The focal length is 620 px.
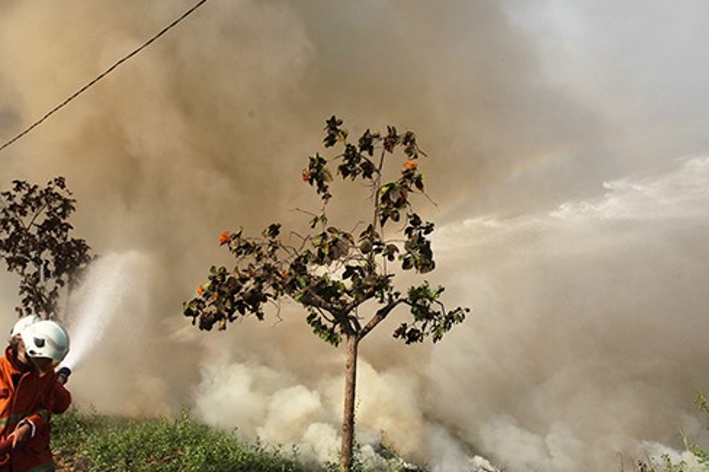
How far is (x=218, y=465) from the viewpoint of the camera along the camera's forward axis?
6937 mm

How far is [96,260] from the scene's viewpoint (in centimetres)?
1263

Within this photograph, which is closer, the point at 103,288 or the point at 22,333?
the point at 22,333

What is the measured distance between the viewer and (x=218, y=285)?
6.22 m

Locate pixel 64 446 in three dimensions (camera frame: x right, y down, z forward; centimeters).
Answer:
(-412, 300, 869)

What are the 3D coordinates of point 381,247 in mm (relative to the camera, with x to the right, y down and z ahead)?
(266, 121, 6178)

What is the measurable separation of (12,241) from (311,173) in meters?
7.10

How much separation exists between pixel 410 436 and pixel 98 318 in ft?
24.7

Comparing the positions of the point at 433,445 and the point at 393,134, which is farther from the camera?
the point at 433,445

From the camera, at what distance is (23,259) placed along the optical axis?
1090 cm

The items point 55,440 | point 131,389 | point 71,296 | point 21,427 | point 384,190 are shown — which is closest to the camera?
point 21,427

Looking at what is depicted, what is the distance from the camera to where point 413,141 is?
6.16m

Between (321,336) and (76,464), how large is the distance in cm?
396

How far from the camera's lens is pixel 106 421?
33.7 feet

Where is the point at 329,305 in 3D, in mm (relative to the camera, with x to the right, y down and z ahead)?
(-263, 725, 6397)

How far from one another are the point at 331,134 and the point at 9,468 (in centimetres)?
401

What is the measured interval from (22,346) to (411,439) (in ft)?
38.1

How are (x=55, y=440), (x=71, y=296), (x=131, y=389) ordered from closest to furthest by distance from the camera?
(x=55, y=440), (x=71, y=296), (x=131, y=389)

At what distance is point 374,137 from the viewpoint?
6.58m

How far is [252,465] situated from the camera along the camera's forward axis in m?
6.89

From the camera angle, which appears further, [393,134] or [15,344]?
[393,134]

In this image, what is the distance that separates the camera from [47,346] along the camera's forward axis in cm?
419

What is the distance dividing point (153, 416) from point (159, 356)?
16.5ft
